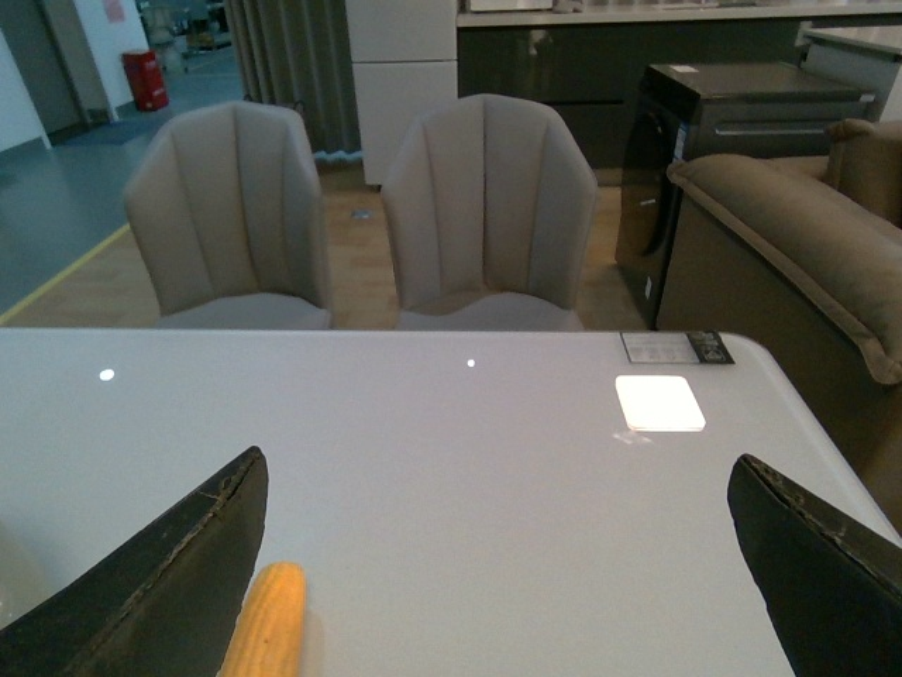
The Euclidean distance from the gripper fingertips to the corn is 361 mm.
